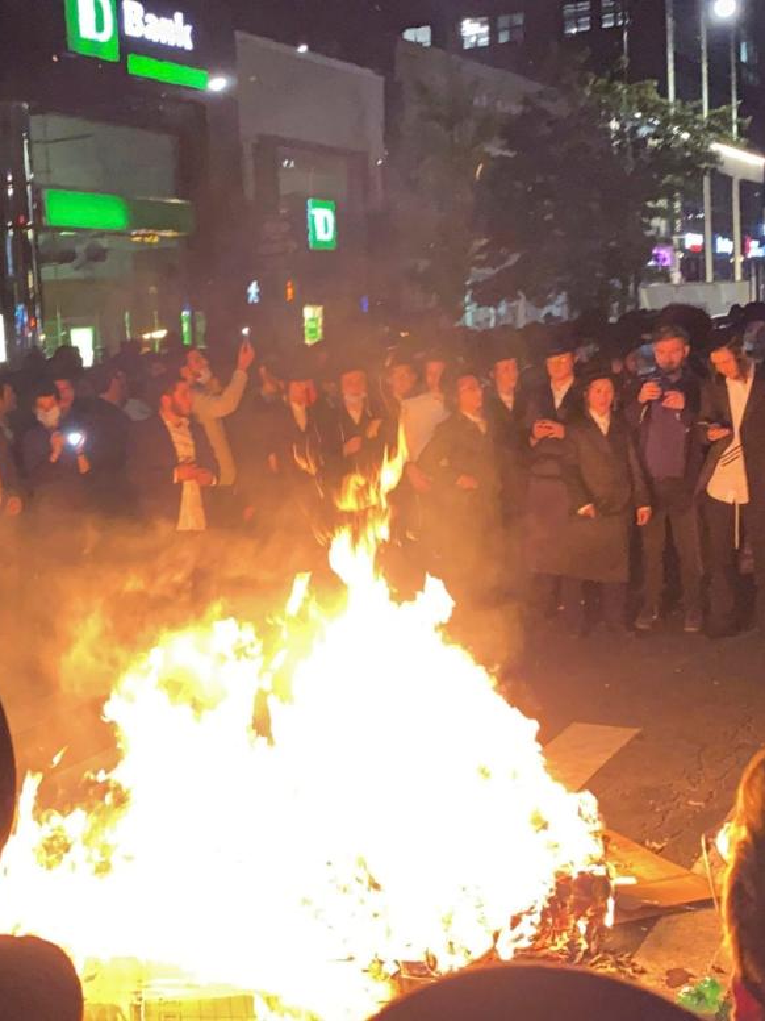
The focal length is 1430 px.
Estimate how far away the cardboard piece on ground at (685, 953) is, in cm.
513.3
